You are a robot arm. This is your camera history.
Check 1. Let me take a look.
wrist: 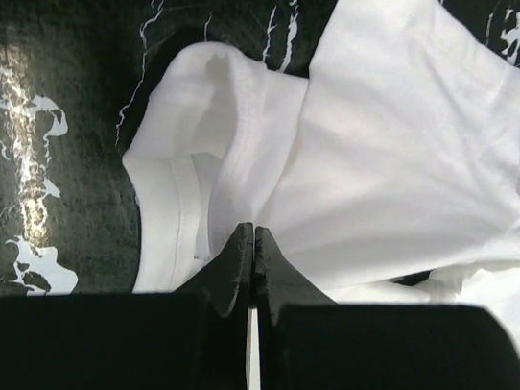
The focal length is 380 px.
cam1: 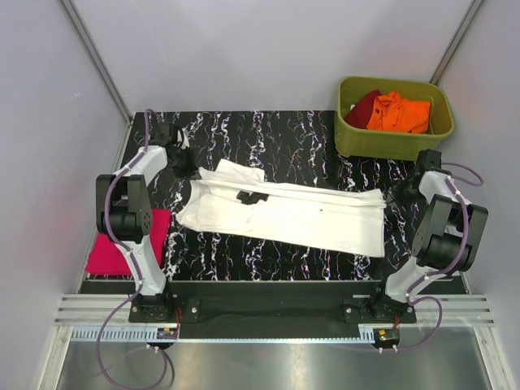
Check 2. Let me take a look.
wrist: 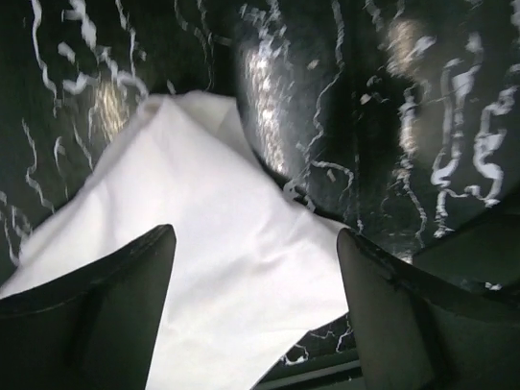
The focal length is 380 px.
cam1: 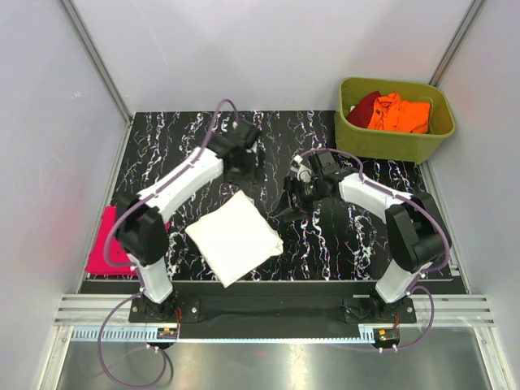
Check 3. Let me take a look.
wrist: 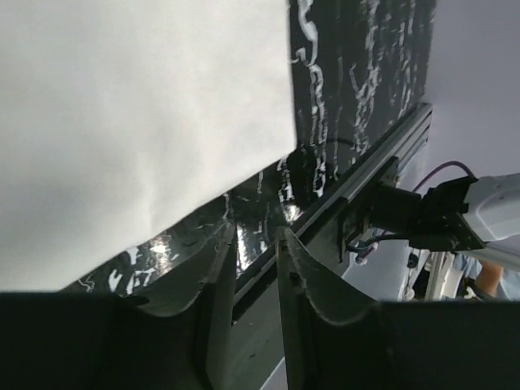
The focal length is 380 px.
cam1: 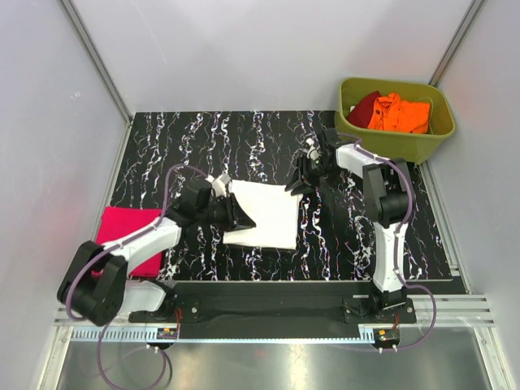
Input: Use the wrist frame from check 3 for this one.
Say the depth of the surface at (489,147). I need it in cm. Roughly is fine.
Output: 70cm.
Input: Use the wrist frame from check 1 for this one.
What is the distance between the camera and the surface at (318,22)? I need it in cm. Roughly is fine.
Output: 17cm.
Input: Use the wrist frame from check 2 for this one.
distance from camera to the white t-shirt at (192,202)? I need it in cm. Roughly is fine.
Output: 26cm.
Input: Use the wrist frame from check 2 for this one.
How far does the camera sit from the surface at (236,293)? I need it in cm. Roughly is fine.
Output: 29cm.
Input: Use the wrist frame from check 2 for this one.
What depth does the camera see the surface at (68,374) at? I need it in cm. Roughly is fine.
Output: 7cm.
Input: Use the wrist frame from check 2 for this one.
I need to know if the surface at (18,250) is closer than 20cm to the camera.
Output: No.
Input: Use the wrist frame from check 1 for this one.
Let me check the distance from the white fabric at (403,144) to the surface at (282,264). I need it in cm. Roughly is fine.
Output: 15cm.
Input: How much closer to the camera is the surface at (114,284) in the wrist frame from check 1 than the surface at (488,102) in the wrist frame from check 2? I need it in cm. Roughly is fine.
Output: 10cm.
